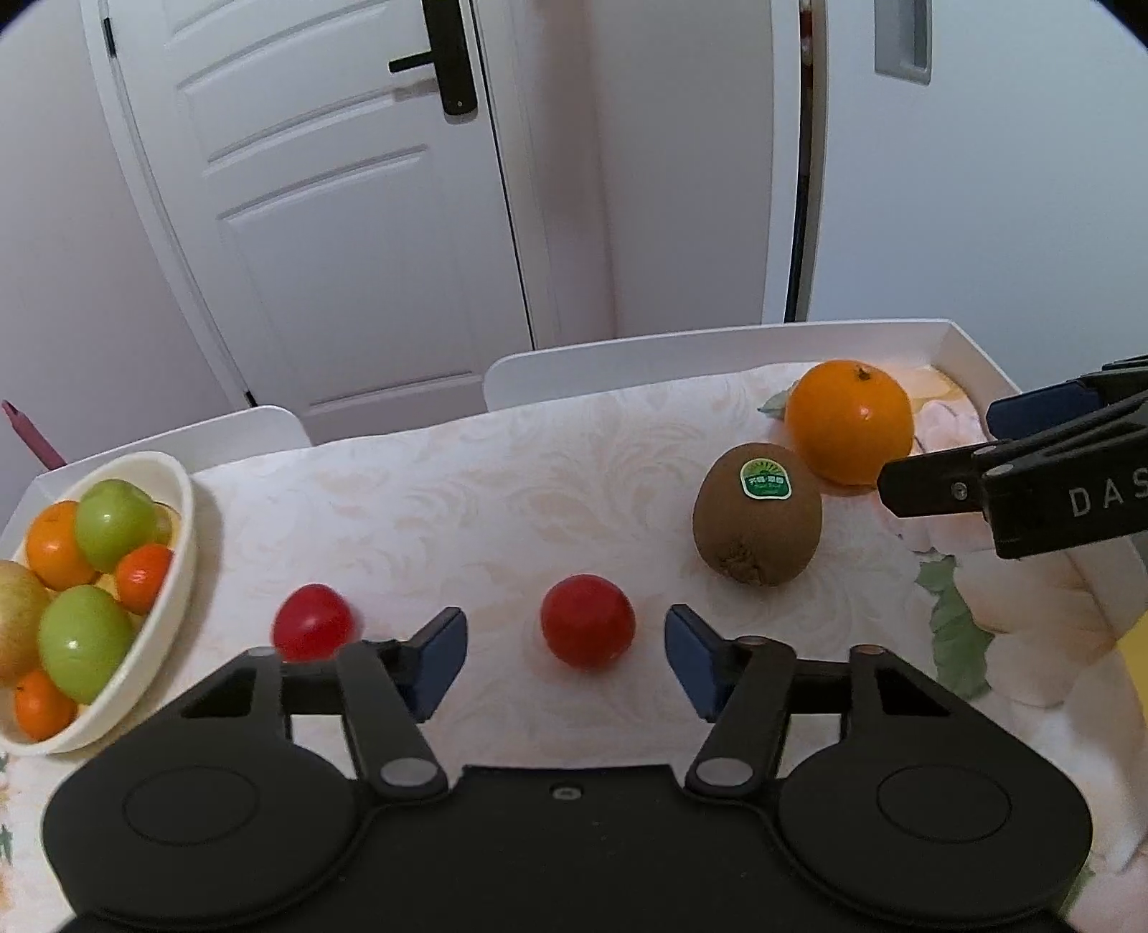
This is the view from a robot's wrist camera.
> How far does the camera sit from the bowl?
about 18.2 centimeters
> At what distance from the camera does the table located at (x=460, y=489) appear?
about 24.7 centimeters
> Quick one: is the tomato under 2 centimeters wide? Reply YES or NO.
NO
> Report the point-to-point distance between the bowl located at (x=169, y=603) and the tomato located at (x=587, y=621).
about 18.1 centimeters
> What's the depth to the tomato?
about 17.0 centimeters
